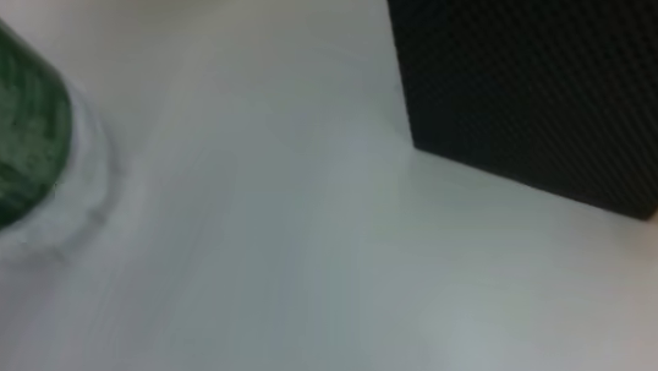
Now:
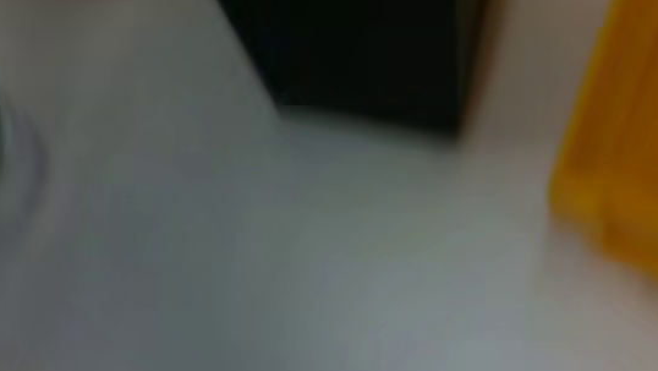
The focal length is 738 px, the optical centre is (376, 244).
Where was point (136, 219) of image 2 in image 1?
[224, 242]
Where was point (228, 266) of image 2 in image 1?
[335, 319]
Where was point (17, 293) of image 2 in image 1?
[64, 316]
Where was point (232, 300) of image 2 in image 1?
[337, 365]
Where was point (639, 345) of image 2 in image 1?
out of view
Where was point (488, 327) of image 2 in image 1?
out of view
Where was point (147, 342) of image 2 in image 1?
out of view
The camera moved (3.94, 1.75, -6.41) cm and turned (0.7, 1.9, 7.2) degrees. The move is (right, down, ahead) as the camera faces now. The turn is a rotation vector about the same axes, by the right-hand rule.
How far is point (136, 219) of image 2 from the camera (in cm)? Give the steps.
Match in image 1: (224, 242)
Lens distortion: small
Corrected for the turn = (224, 242) rotated by (-0.7, -1.9, -7.2) degrees = (200, 272)
Parallax in x = 200 - 136 = 64 px
Pixels from centre = 200 - 376 = -176 px
Depth = (focal length * move right - pixels from centre * move ahead) / parallax = (738 * 3.94 - (-176) * (-6.41)) / 64 = (2907.72 - 1128.16) / 64 = 1779.56 / 64 = 27.8 cm
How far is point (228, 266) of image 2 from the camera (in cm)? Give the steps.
Match in image 1: (335, 319)
Lens distortion: small
Corrected for the turn = (335, 319) rotated by (-0.7, -1.9, -7.2) degrees = (321, 334)
Parallax in x = 321 - 228 = 93 px
Pixels from centre = 321 - 376 = -55 px
Depth = (focal length * move right - pixels from centre * move ahead) / parallax = (738 * 3.94 - (-55) * (-6.41)) / 93 = (2907.72 - 352.55) / 93 = 2555.17 / 93 = 27.5 cm
